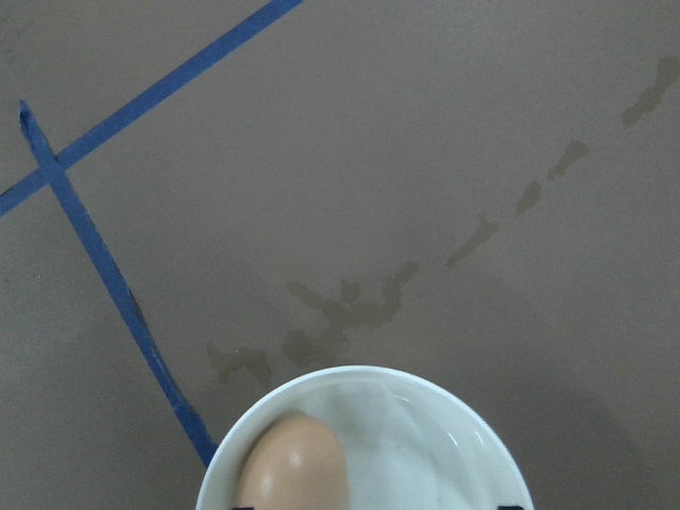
In the actual world, the spot at pixel [340, 426] is how far from the spot at pixel [172, 328]?
About 9.2 cm.
How far would I have to move to get from the spot at pixel [4, 69] to the spot at pixel [31, 483] in a straight line?
About 21.4 cm.
Does the spot at pixel [4, 69] appear closer to the camera than the spot at pixel [423, 324] in this picture? Write 1 for yes and 0 for no.
0
So how far away from us is the spot at pixel [31, 483] in this picture?
About 24.1 cm.
Estimate depth: the spot at pixel [40, 364].
About 24.5 cm.
For this image, is the spot at pixel [172, 328] less than 40 cm away from the camera? Write 1 for yes and 0 for no.
1
Please estimate how far the spot at pixel [473, 391] lies from the spot at pixel [423, 324].
About 3.6 cm.
